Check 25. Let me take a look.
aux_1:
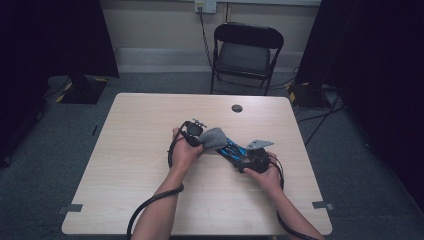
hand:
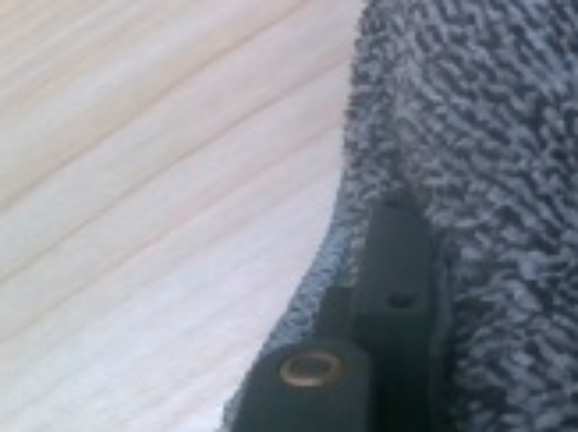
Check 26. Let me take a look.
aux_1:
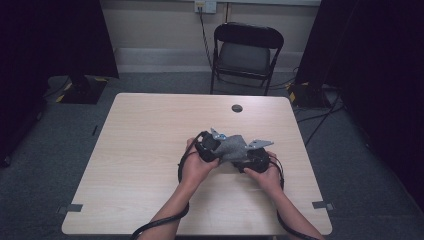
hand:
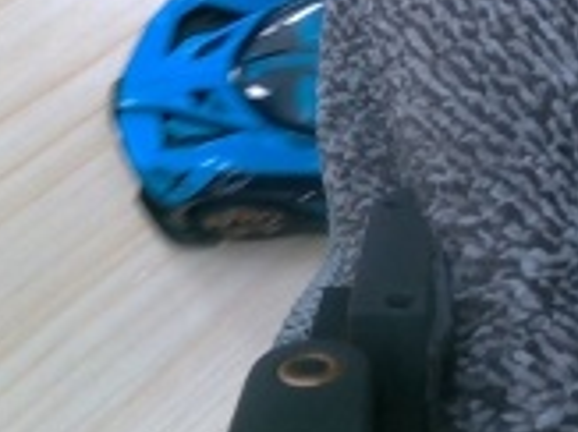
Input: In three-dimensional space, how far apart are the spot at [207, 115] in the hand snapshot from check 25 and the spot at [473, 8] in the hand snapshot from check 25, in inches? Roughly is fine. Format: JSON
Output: {"answer_in": 3}
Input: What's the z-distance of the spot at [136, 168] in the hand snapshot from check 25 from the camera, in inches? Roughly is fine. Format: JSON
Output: {"answer_in": 6}
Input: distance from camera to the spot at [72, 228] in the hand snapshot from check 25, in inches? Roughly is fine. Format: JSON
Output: {"answer_in": 6}
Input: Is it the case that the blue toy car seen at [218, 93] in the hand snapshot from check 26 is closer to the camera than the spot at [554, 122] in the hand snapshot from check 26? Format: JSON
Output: {"answer": false}
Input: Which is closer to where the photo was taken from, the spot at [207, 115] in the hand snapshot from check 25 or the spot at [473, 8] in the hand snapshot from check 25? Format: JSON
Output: {"answer": "spot at [473, 8] in the hand snapshot from check 25"}
